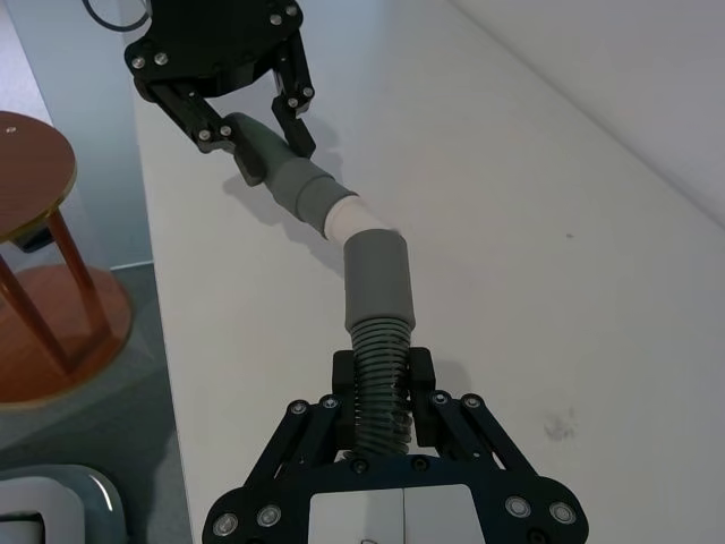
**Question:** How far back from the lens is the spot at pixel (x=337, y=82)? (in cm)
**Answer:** 46.5 cm.

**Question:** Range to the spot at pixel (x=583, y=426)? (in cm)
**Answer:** 27.0 cm.

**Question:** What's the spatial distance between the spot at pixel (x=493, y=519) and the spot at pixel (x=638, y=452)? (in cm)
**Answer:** 22.1 cm.

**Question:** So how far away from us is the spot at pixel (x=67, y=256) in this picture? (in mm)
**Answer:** 1149 mm.

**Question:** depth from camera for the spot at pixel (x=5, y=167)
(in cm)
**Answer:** 81.1 cm.

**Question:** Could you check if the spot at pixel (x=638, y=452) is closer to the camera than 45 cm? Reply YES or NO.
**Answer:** YES.

